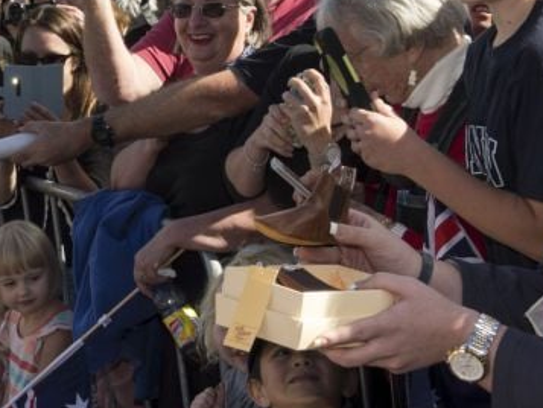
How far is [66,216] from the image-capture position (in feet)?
19.5

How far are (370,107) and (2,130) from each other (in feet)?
9.45

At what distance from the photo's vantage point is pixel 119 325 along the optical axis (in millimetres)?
4774

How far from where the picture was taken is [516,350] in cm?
231

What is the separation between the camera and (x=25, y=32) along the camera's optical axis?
6.15 meters

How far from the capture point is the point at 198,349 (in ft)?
14.5

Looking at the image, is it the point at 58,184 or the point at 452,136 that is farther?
the point at 58,184

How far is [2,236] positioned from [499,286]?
115 inches

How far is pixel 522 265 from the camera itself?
3362mm

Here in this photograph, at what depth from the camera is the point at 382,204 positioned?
4.10m

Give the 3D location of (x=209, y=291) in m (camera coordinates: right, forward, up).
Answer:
(-0.19, 4.24, -0.27)

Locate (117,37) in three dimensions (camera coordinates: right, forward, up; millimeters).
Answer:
(-560, 5062, 608)

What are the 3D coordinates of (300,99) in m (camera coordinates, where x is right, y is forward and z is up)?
(0.07, 3.60, 0.27)

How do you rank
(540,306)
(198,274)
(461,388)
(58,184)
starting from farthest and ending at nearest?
(58,184) > (198,274) > (461,388) > (540,306)

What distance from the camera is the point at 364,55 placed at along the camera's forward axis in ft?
12.7

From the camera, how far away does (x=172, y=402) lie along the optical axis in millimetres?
4862

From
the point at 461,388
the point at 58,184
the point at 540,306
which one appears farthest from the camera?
the point at 58,184

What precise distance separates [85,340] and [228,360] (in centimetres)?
92

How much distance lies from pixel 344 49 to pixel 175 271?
108 centimetres

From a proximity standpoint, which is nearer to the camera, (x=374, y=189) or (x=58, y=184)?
(x=374, y=189)

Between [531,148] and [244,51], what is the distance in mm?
1919

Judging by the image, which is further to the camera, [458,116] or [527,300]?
[458,116]

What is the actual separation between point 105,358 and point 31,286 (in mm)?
752
